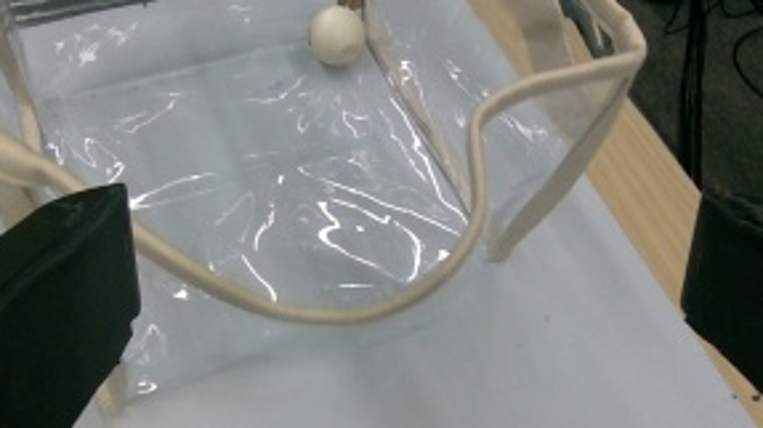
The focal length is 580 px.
Q1. What would you say the width of the white ball at x=336, y=22 is? Give it in m. Tell me briefly.
A1. Around 0.038 m, I'd say.

Q2. The bag at x=320, y=195 from the white ball at x=336, y=22, distance? Give it in m. Tell me briefly.
A2. Looks like 0.127 m.

Q3. i need the depth for the white ball at x=336, y=22
Give it in m. Tell me briefly.
A3. 0.409 m, roughly.

Q4. distance from camera to the bag at x=320, y=195? Give it in m. Answer in a sentence.
A4. It's 0.369 m away.

